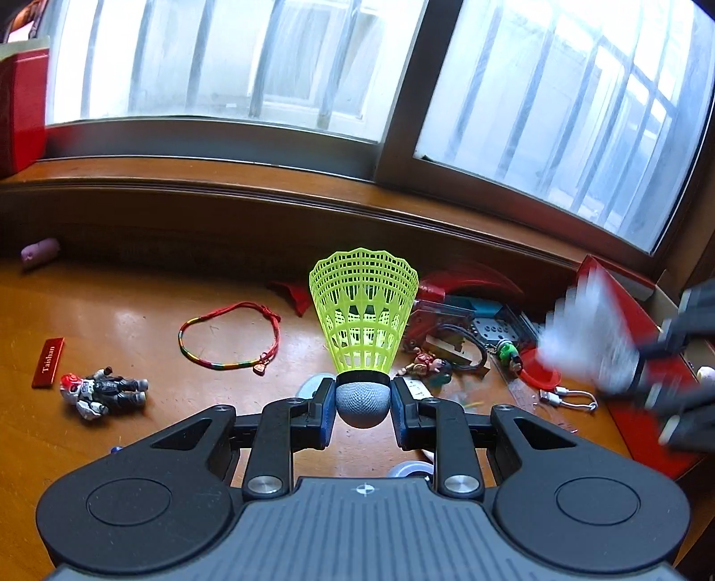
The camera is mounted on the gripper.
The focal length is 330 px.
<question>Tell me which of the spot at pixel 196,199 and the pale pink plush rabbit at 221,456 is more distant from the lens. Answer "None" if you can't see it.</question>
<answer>None</answer>
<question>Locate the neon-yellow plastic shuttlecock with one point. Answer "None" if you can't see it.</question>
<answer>364,313</answer>
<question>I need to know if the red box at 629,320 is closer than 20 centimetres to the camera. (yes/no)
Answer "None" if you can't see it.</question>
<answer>No</answer>
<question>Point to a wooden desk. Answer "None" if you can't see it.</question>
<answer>133,322</answer>
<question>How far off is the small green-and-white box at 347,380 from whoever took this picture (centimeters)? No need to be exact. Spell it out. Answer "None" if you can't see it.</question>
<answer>None</answer>
